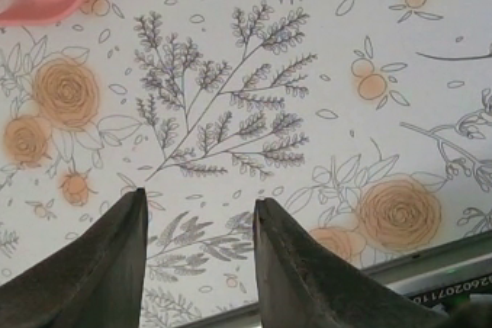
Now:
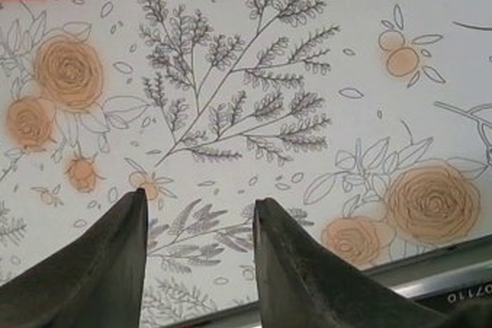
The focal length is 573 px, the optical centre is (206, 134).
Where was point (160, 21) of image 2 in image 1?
[154, 47]
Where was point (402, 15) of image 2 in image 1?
[372, 45]
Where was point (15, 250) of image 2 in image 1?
[6, 262]
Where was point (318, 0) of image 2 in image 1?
[298, 31]
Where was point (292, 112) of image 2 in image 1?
[274, 131]
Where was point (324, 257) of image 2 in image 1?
on the gripper
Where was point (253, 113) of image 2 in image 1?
[238, 132]
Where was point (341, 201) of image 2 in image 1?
[318, 212]
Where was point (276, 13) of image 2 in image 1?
[260, 42]
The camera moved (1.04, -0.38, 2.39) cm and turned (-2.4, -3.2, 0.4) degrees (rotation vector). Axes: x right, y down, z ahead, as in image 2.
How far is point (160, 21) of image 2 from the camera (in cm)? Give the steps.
In image 1: (154, 47)
Lens distortion: small
Corrected for the turn = (154, 47) rotated by (2.4, 3.2, -0.4) degrees = (185, 23)
Shift in x = 185 - 160 = 25 px
Pixels from centre = 185 - 206 = -21 px
Depth = (focal length * move right - pixels from centre * move ahead) / shift = (573 * 1.04 - (-21) * 2.39) / 25 = (595.92 - (-50.19)) / 25 = 646.11 / 25 = 25.8 cm
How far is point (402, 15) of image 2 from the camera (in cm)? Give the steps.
In image 1: (372, 45)
Lens distortion: small
Corrected for the turn = (372, 45) rotated by (2.4, 3.2, -0.4) degrees = (408, 17)
Shift in x = 408 - 402 = 6 px, too small to triangulate
Depth by eye ~ 22.4 cm
